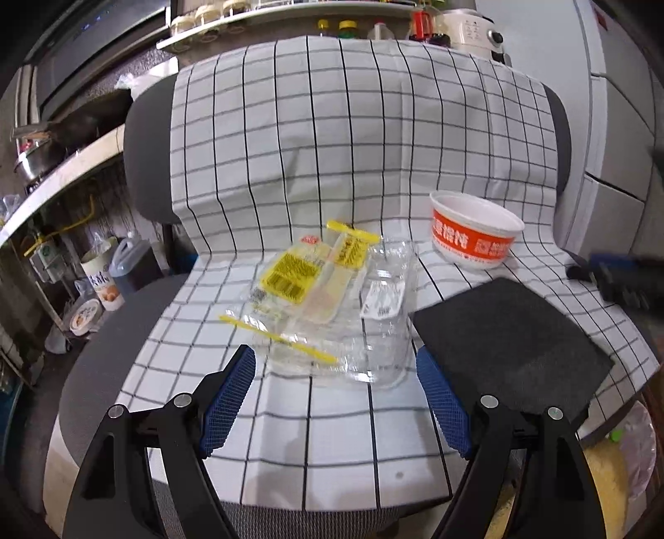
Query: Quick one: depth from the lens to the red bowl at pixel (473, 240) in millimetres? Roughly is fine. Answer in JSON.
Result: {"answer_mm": 275}
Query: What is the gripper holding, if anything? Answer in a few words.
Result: Nothing, it is empty.
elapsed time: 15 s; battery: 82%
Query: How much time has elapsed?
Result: 15 seconds have elapsed.
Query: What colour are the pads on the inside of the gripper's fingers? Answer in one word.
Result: Blue
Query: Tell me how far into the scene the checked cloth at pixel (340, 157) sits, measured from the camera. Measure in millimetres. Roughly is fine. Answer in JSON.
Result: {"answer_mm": 309}
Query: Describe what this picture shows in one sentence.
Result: A robot gripper faces a chair draped with a white checked cloth, on which lie clear plastic packaging, a dark square cloth and a red and white bowl, with kitchen shelves around it.
